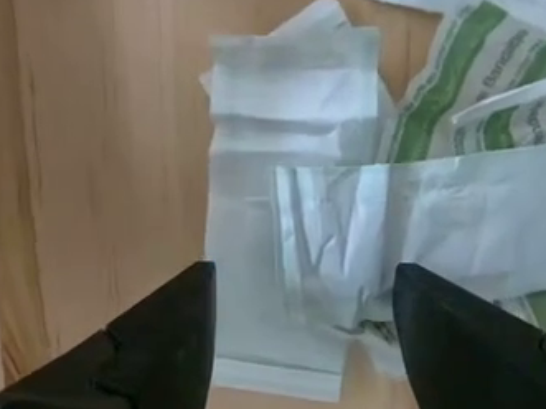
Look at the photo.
Give the sideways, vertical and forward/back distances from the fingertips to the white packet at column 296, row 271. Answer: 0.2 cm left, 0.2 cm up, 0.6 cm forward.
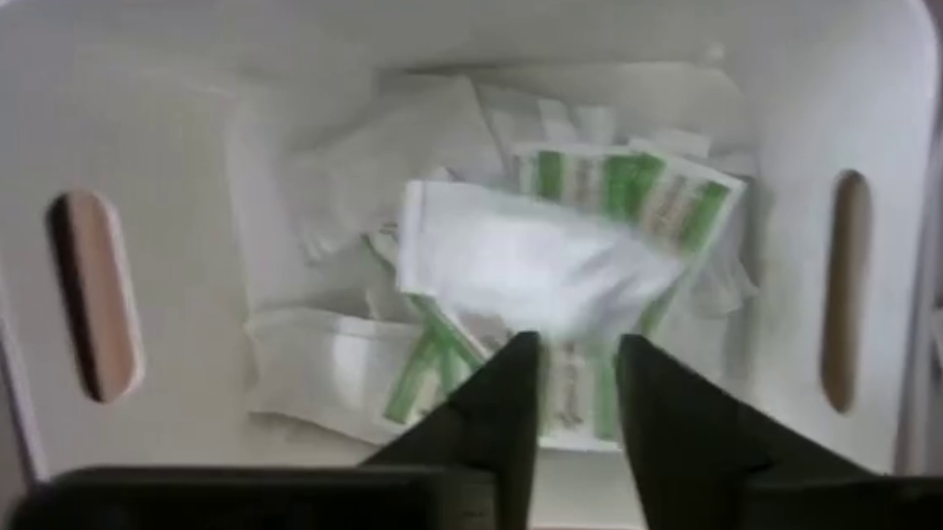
Give the sideways, vertical and forward/back distances from the fingertips to the white bin at column 886, row 64. Answer: 5.7 cm right, 5.7 cm up, 1.4 cm forward.
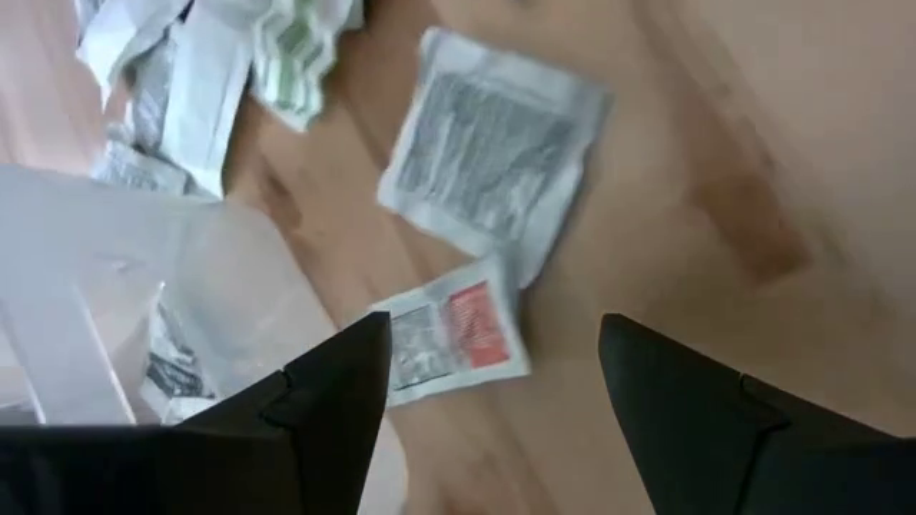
Give the sideways, vertical and forward/back distances from the fingertips to the larger grey-printed packet at column 493, row 150. Answer: 0.2 cm left, 4.1 cm up, 3.0 cm forward.
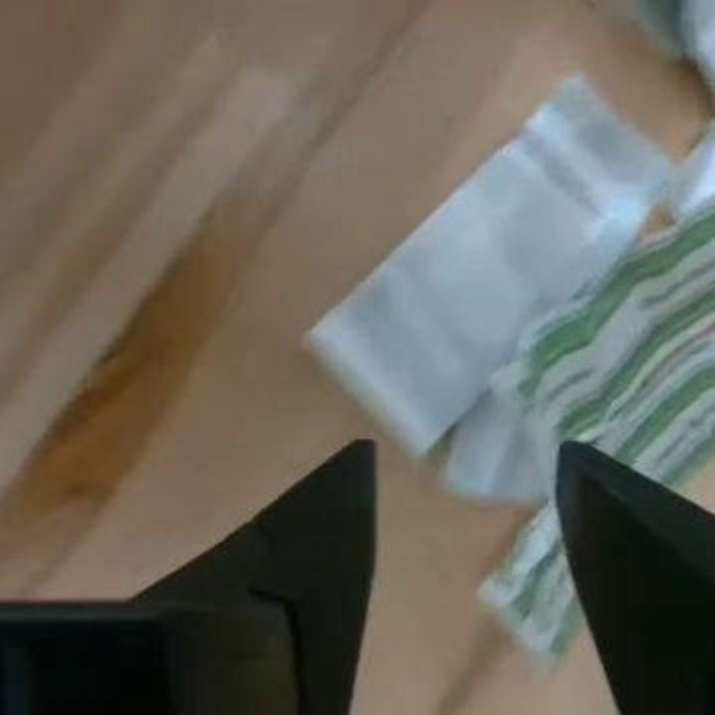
Give the sideways, vertical and forward/back distances from the fingertips to the green-striped packets at column 626, row 368. Answer: 4.0 cm right, 0.4 cm up, 4.3 cm forward.
